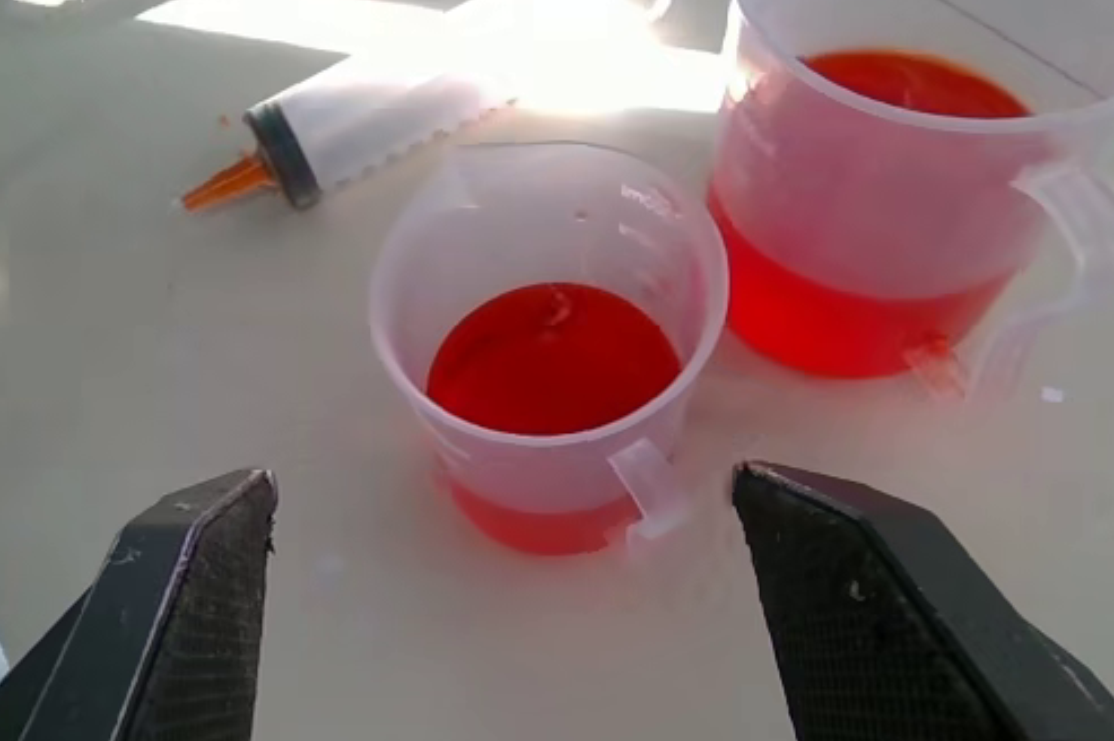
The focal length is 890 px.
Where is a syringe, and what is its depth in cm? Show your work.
Position in the image: (380, 105)
Edge pixels: (403, 40), (451, 132)
Apparent size = √((451 − 403)² + (132 − 40)²) = 104 px
True size ≈ 3.6 cm
Depth = focal length × true size ÷ apparent size = 890 × 3.6 ÷ 104 = 30.8 cm
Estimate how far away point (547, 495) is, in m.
0.21
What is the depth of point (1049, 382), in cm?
25.1
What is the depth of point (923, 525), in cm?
7.4
